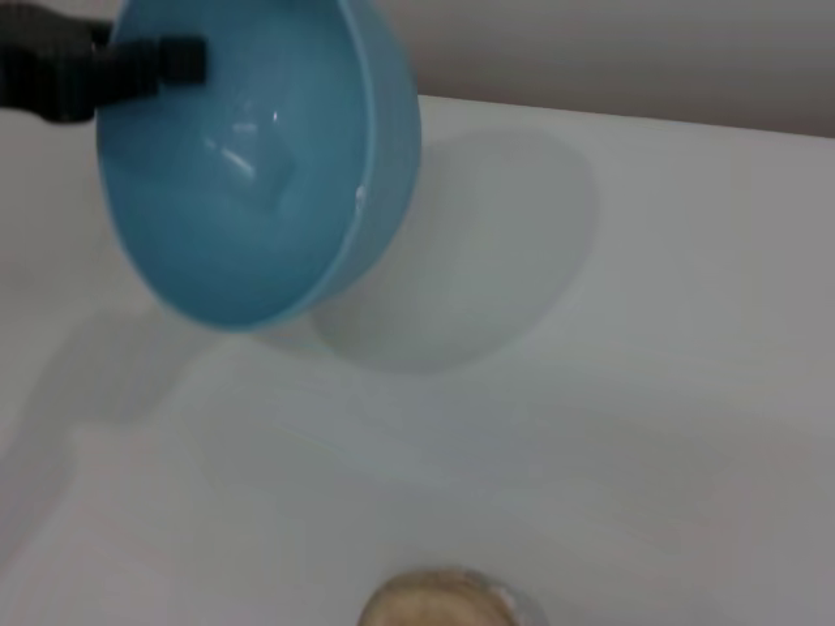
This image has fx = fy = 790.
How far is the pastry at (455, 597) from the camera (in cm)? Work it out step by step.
Physical size ≈ 5.1 cm
Edges: (371, 597), (505, 597)
Apparent size = 505 - 371 = 134 px
Depth = focal length · physical size / apparent size = 790 · 5.1 / 134 = 30.1 cm
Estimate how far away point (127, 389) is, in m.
0.444
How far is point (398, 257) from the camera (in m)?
0.425
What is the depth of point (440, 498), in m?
0.336
